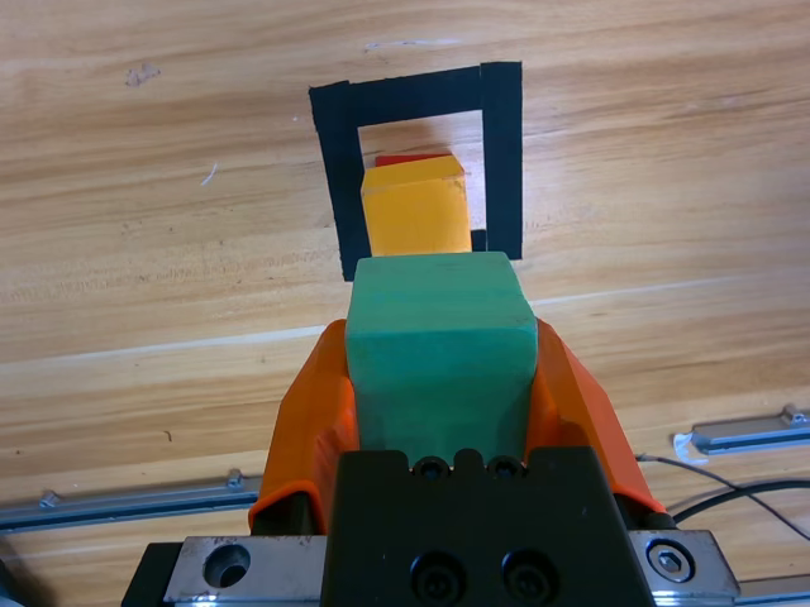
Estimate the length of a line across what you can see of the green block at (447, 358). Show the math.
True size ≈ 4.2 cm
Opposite edges: (348, 363), (536, 354)
Size in pixels = √((536 − 348)² + (363 − 354)²) = 188 px
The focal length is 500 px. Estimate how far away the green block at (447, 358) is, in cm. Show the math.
Depth = focal length × true size / size in pixels = 500 × 4.2 / 188 = 11.2 cm
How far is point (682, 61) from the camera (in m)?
0.238
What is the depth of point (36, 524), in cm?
34.7
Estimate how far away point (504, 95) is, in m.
0.242
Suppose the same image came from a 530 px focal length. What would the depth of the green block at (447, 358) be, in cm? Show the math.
Depth = focal length × true size / size in pixels = 530 × 4.2 / 188 = 11.8 cm
